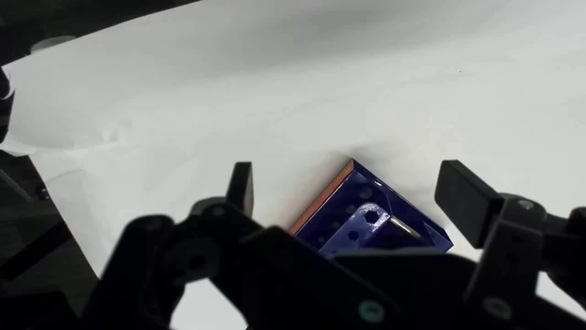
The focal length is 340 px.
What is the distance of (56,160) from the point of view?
36.0cm

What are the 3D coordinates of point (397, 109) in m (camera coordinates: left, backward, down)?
(-0.096, -0.316, -0.054)

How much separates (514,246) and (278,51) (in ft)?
0.868

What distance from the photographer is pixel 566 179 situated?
12.22 inches

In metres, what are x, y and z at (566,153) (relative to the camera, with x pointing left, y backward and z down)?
(-0.246, -0.305, -0.012)

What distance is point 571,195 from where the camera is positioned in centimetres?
31.3

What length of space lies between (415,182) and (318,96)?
128 millimetres

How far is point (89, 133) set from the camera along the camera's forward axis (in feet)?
1.146

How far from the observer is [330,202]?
0.328 meters

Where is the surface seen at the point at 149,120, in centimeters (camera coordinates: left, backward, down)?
(14.8, -34.2, -4.7)

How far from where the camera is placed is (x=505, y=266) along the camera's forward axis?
80mm

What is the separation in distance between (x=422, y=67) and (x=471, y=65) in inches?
1.65

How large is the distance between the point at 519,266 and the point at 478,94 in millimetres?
265

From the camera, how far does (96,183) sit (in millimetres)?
374

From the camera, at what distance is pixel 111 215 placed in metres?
0.388

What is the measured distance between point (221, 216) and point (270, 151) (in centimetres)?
23.7

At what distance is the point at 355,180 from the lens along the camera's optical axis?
1.051ft

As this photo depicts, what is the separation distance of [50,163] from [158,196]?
118mm
